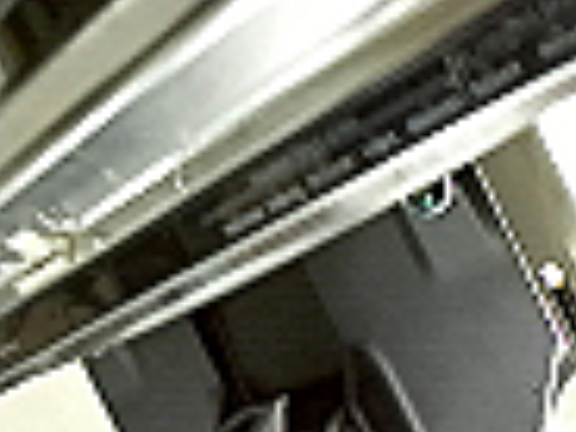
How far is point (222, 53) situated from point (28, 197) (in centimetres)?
10.1

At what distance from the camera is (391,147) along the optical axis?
7.15 inches

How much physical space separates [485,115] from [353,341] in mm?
496

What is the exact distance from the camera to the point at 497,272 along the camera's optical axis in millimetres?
540

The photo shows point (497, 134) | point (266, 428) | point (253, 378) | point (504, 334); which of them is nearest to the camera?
point (266, 428)

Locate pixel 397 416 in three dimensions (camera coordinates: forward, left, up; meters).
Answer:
(0.618, -0.121, -0.219)

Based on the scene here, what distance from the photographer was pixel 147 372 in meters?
0.799

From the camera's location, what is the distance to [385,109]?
16.9 centimetres

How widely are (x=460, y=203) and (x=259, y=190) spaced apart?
1.248ft

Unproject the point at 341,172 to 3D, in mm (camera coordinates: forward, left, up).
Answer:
(192, -18, 15)

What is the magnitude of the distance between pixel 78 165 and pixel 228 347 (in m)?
0.590

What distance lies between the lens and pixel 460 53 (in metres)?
0.151

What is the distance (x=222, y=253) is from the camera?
236 mm

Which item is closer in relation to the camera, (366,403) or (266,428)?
(266,428)

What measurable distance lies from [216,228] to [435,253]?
38.6 centimetres

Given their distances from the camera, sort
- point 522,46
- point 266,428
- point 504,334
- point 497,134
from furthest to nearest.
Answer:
point 504,334 > point 497,134 > point 522,46 > point 266,428

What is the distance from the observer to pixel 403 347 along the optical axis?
606mm

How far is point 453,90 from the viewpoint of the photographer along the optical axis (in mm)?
161

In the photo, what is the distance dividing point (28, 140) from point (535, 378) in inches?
20.32

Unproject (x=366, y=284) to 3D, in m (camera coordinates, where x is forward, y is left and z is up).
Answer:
(0.608, -0.085, -0.074)

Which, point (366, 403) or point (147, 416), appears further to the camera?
point (147, 416)

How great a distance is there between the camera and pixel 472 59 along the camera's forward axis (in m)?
0.152
